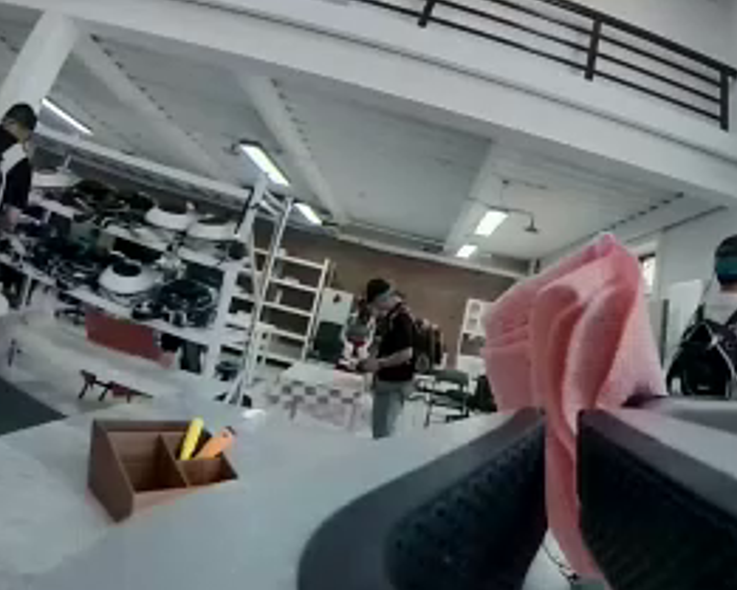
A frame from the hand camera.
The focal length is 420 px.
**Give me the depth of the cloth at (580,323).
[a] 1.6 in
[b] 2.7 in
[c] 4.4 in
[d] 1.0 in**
c

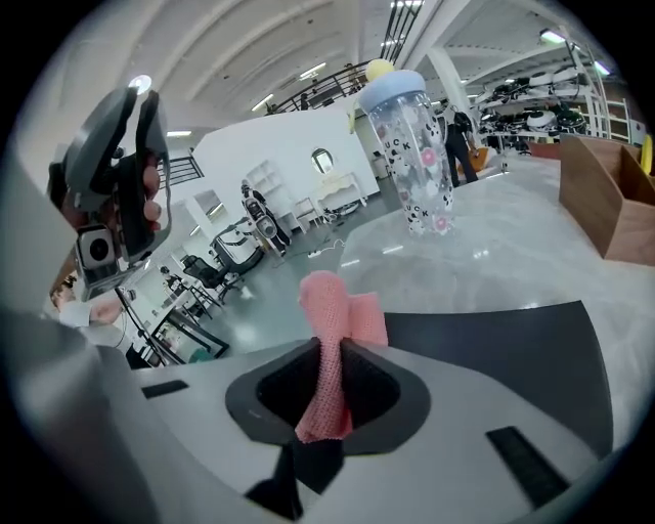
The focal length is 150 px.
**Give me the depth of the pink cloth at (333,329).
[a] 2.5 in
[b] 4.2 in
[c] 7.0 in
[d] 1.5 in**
b

